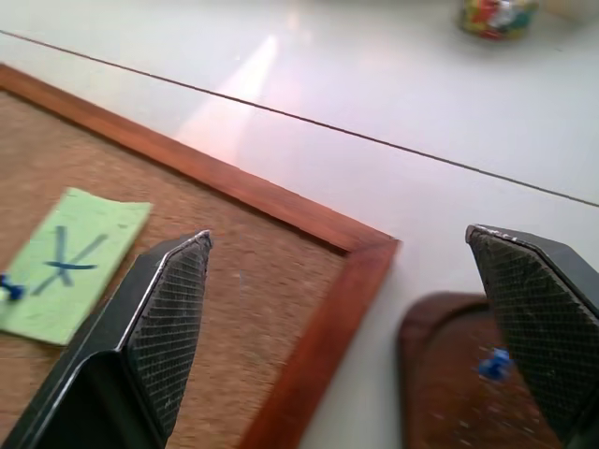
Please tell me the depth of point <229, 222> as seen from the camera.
Approximately 18.6 cm
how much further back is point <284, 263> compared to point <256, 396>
Approximately 3.3 cm
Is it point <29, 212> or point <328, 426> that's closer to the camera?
Point <328, 426>
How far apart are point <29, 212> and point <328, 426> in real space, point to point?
Approximately 18.1 cm
